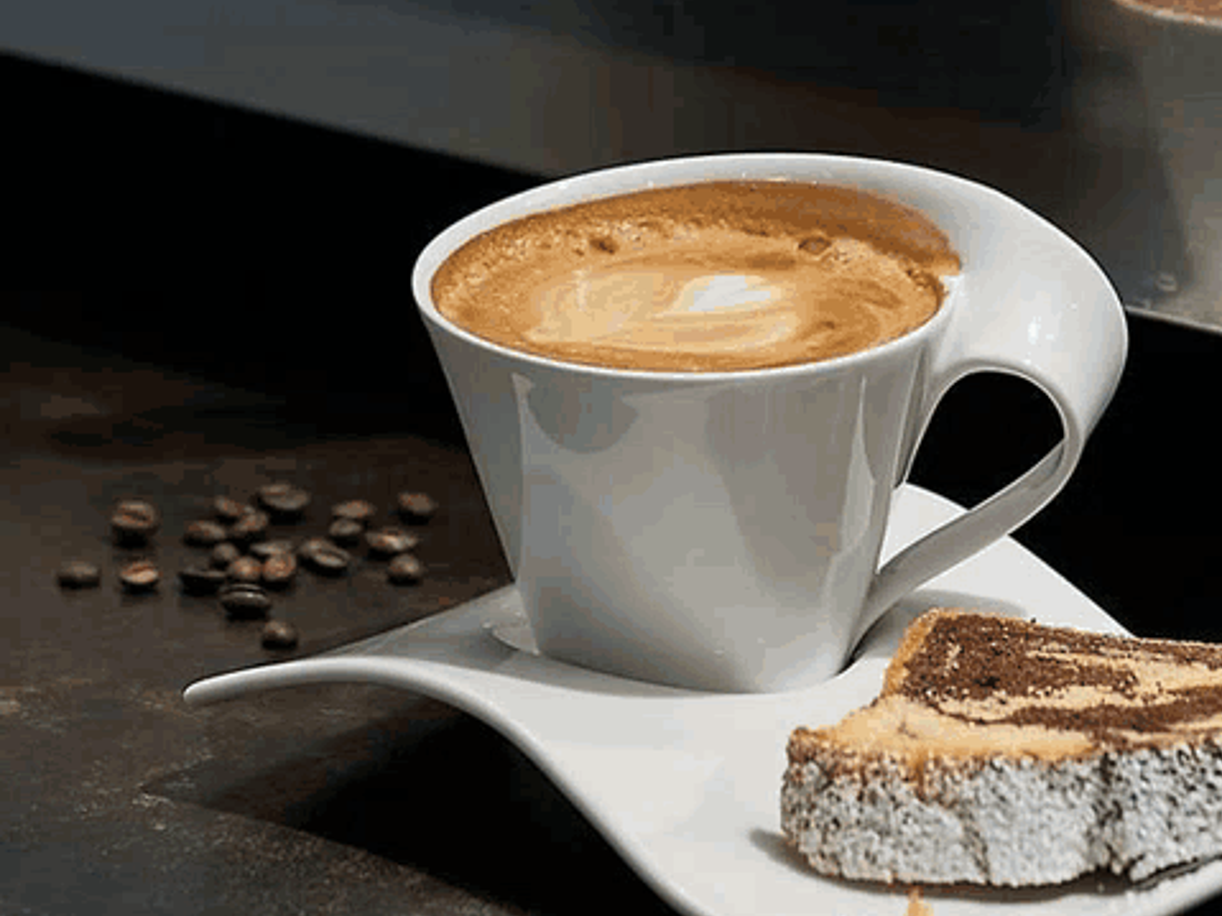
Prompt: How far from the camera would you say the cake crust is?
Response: about 0.770 m

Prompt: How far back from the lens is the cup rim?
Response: about 0.880 m

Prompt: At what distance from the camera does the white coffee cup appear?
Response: about 0.817 m

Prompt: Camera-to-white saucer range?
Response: about 0.813 m

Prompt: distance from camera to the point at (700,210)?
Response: about 0.876 m

